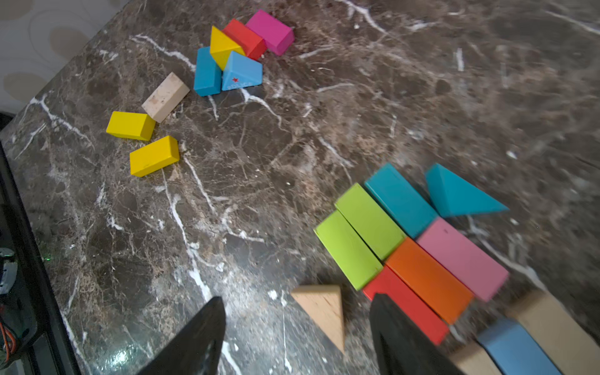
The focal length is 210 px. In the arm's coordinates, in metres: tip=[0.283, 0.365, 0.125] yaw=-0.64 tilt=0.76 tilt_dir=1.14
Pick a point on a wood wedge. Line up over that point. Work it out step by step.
Wood wedge: at (322, 308)
Going straight down, the gripper lands at: (322, 277)
Offset right in the image ~ 0.002 m
Offset up in the image ~ -0.020 m
Image right, in the arm's axes = (cos(yaw), sin(yaw)) = (cos(-0.64), sin(-0.64)) = (0.802, -0.597)
Image up, in the arm's axes = (-sin(yaw), cos(yaw)) = (0.597, 0.802)
Move = offset right * image right + offset up * image up = 0.002 * (0.802, -0.597) + (-0.020) * (0.597, 0.802) = (-0.010, -0.017) m
Goal = tip + move = (0.283, 0.365) + (-0.010, -0.017) = (0.273, 0.348) m
Distance to move = sqrt((-0.010)**2 + (-0.017)**2) = 0.01972 m
Lined up before the move (within 0.02 m)? 0.01972 < 0.02, so yes
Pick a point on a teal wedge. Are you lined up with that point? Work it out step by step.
Teal wedge: at (454, 194)
Going straight down, the gripper lands at: (322, 277)
Offset right in the image ~ 0.108 m
Offset up in the image ~ 0.063 m
Image right, in the arm's axes = (cos(yaw), sin(yaw)) = (cos(-0.64), sin(-0.64)) = (0.802, -0.597)
Image up, in the arm's axes = (-sin(yaw), cos(yaw)) = (0.597, 0.802)
Move = offset right * image right + offset up * image up = 0.108 * (0.802, -0.597) + 0.063 * (0.597, 0.802) = (0.124, -0.014) m
Goal = tip + move = (0.283, 0.365) + (0.124, -0.014) = (0.407, 0.351) m
Distance to move = sqrt(0.124**2 + (-0.014)**2) = 0.125 m
Lined up (within 0.02 m)? 0.125 >= 0.02, so no
